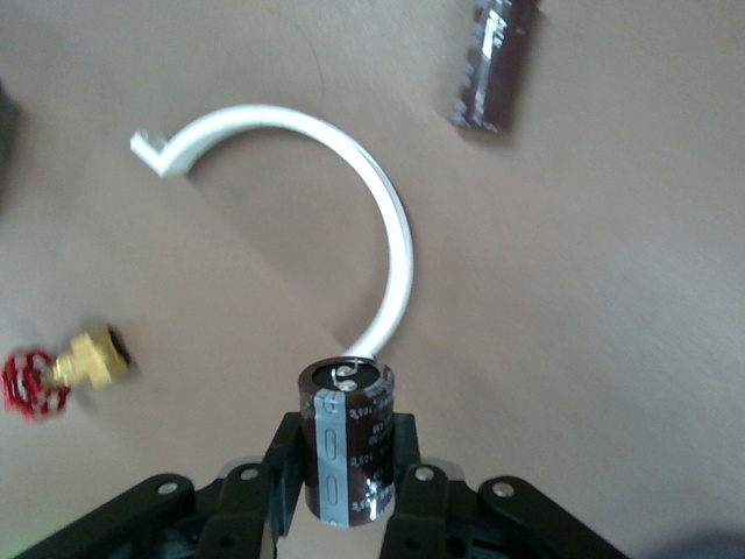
- between the dark cylindrical electrolytic capacitor @ <345, 390> and the dark brown electrolytic capacitor @ <484, 104> which is further from camera
- Probably the dark brown electrolytic capacitor.
- Can the hand, opened 10 mm, get around the dark cylindrical electrolytic capacitor @ <345, 390>?
- no
- What is the length of the dark cylindrical electrolytic capacitor @ <345, 390> at its widest or tallest, whichever is longer (mm)?
- Best guess, 51 mm.
